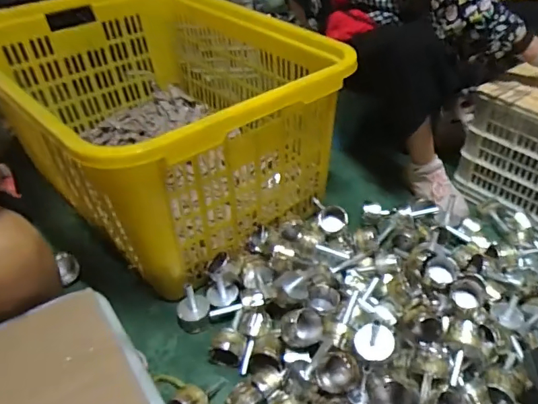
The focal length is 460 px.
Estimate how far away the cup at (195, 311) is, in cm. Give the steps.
Opposite edges: (191, 284), (191, 333)
Physical size ≈ 9.5 cm
Size in pixels = 333 - 284 = 49 px
Depth = focal length * physical size / size in pixels = 460 * 9.5 / 49 = 89.2 cm
